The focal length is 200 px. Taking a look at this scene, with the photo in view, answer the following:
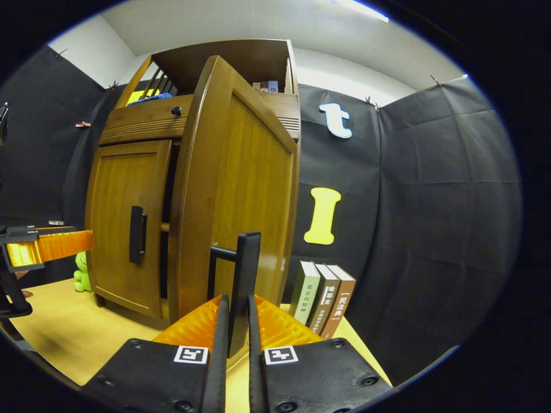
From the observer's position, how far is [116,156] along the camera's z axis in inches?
13.91

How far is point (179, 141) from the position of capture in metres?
0.383

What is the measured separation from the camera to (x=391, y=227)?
89.9 centimetres

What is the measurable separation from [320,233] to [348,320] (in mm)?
716

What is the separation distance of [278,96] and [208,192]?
39.4 centimetres

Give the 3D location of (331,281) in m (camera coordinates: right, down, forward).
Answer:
(0.152, 0.213, 0.442)

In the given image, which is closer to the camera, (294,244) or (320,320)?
(320,320)

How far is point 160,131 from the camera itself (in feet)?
1.203

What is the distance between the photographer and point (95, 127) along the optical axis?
0.659 meters

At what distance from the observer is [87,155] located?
653mm

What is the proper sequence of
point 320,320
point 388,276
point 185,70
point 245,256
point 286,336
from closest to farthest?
point 286,336 → point 245,256 → point 320,320 → point 185,70 → point 388,276

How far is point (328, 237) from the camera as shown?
100.1 centimetres

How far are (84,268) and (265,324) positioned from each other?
2.555 ft

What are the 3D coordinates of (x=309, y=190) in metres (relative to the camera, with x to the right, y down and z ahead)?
(0.180, -0.093, 0.989)

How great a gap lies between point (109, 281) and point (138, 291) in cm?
11.3

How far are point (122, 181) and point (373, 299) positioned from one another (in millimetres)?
1275

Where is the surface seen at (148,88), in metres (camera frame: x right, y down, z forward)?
(-0.498, -0.590, 0.526)

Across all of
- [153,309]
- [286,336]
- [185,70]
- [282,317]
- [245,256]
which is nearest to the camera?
[286,336]

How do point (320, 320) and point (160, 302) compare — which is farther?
point (320, 320)

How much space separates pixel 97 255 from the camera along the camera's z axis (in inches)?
13.37

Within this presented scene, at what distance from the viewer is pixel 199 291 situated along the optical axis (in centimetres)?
12.0

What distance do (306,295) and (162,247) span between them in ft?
1.317

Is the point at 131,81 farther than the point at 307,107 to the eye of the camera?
No
